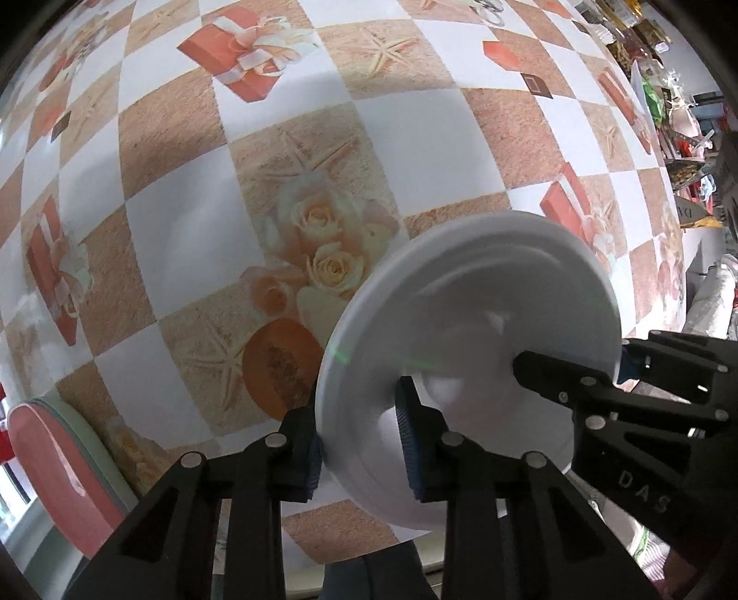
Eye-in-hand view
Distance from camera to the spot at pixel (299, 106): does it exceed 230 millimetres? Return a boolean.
false
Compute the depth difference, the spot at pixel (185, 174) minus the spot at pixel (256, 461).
~29 millimetres
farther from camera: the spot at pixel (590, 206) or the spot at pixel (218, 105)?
the spot at pixel (590, 206)
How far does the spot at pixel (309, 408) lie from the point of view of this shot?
~99 millimetres
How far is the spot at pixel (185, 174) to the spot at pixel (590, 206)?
~242 millimetres
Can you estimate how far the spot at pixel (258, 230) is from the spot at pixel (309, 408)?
~74 millimetres
